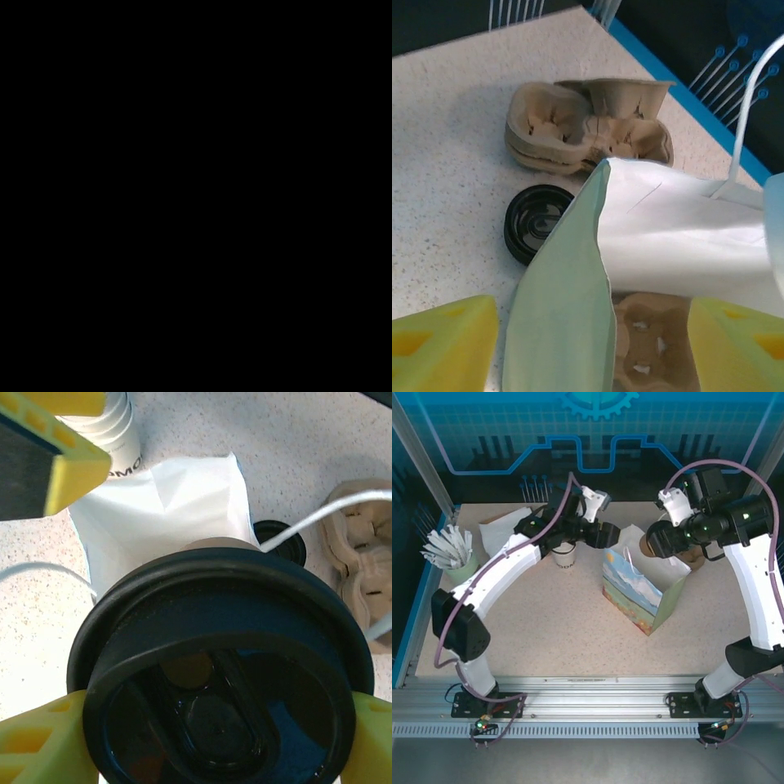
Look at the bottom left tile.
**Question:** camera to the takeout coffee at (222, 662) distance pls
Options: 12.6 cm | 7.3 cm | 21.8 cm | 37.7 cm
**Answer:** 7.3 cm

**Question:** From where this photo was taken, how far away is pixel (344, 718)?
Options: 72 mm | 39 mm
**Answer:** 72 mm

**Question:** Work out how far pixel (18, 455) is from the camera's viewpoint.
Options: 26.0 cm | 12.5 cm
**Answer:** 12.5 cm

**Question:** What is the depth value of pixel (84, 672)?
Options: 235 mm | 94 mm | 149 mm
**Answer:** 94 mm

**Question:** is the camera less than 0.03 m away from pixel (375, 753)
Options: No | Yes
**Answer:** No

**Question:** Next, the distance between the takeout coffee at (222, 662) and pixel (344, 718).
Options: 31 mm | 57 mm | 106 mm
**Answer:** 31 mm

